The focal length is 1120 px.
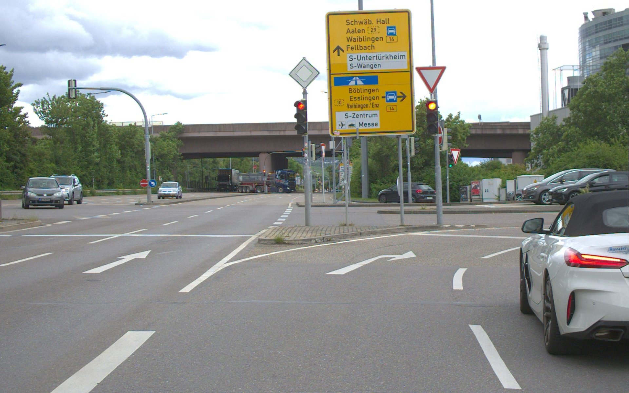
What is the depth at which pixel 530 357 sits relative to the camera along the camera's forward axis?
9.08m

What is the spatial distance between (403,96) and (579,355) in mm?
21122

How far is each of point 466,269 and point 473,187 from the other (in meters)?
55.5

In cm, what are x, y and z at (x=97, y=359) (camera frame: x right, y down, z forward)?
(-168, 130, 877)

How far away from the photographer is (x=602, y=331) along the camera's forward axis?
801 centimetres

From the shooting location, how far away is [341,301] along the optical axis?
12.5 metres

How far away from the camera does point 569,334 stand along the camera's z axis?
8.45 meters

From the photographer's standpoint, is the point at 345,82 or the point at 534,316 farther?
the point at 345,82

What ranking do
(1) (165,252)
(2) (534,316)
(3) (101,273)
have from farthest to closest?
(1) (165,252) → (3) (101,273) → (2) (534,316)

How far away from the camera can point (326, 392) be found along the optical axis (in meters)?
7.66

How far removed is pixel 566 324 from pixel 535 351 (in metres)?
1.10

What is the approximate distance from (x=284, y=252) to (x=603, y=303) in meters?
12.8

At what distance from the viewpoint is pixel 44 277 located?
15472mm

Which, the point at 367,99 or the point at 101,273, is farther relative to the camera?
the point at 367,99

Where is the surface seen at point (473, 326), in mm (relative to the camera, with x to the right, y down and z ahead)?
(1547, 1274, 10784)

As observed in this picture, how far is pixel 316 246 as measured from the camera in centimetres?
2224

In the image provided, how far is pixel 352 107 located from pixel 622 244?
21.1 metres

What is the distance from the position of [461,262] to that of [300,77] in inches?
481

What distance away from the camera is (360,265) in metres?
17.7

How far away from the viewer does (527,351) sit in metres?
9.38

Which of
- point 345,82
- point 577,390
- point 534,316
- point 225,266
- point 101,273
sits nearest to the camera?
point 577,390

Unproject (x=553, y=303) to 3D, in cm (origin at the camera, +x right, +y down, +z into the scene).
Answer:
(197, 90, 919)

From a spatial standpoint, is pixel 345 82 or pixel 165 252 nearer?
pixel 165 252
